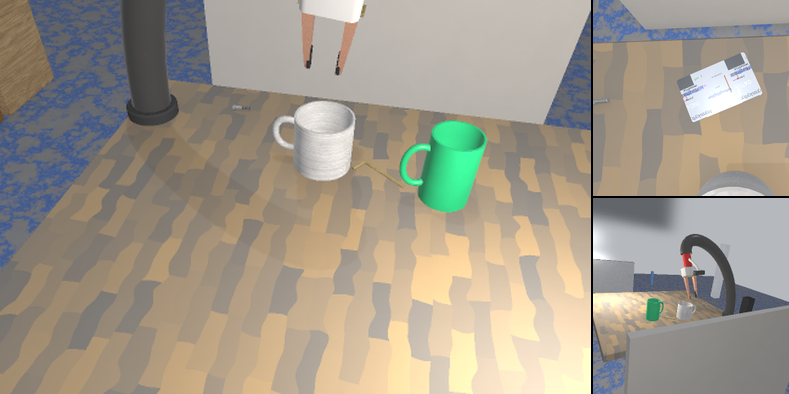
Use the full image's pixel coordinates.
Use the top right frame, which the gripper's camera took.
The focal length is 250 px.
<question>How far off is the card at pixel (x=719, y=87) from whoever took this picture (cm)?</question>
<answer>around 28.6 cm</answer>
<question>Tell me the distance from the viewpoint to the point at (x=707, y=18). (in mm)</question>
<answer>around 926 mm</answer>
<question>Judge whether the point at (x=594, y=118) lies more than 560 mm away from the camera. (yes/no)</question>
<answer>no</answer>
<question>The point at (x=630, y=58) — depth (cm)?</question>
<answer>around 31.3 cm</answer>
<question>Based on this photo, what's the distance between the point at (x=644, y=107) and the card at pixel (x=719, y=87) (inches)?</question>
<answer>around 3.6 in</answer>
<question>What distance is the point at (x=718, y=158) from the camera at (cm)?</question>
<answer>around 27.5 cm</answer>
